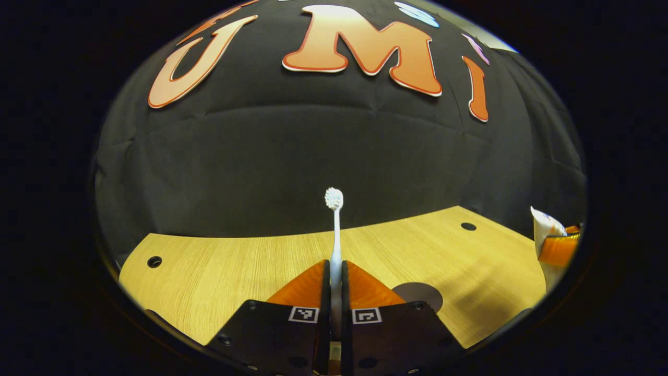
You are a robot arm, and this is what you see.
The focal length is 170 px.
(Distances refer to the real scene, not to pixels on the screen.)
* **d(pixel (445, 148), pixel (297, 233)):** 477 millimeters.
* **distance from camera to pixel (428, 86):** 289 millimeters.
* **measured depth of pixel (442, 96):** 311 millimeters.
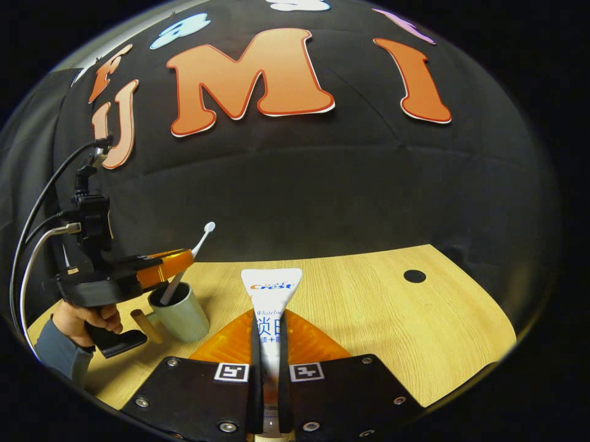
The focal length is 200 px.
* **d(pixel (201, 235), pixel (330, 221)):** 314 millimeters.
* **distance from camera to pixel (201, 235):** 451 millimeters.
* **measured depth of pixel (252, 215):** 423 millimeters.
